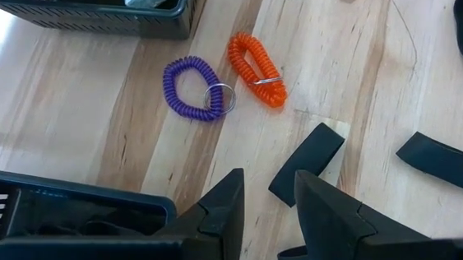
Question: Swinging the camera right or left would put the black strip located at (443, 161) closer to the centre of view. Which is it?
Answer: Right.

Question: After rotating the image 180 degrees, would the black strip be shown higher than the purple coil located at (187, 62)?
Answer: Yes.

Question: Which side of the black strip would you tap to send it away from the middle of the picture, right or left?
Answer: Left.

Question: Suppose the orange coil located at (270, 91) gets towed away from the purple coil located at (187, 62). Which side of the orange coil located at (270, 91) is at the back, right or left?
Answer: Left.

